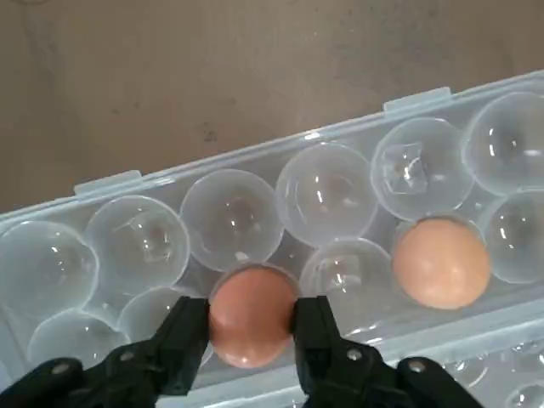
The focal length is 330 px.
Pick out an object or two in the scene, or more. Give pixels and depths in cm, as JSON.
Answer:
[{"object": "brown egg", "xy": [252, 301], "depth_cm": 12.7}]

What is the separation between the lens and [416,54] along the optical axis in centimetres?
17.8

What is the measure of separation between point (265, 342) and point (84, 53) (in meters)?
0.171

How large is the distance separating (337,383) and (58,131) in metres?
0.184

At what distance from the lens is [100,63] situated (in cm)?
17.3

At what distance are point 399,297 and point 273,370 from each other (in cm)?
7.6

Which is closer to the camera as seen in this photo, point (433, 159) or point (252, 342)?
point (252, 342)

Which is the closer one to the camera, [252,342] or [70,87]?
[252,342]

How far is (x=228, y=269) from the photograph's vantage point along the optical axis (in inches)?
6.52

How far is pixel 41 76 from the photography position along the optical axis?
0.173 metres

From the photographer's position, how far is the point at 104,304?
0.548ft

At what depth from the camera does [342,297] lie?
17.5 cm

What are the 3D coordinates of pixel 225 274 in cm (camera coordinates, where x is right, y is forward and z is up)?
(-2.5, 16.5, -3.3)

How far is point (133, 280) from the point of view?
17.0cm

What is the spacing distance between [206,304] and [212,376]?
62 millimetres

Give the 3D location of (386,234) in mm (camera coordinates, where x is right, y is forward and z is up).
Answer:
(56, 166, -13)

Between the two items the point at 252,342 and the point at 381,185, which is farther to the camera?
the point at 381,185

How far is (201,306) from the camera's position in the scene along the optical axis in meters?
0.128
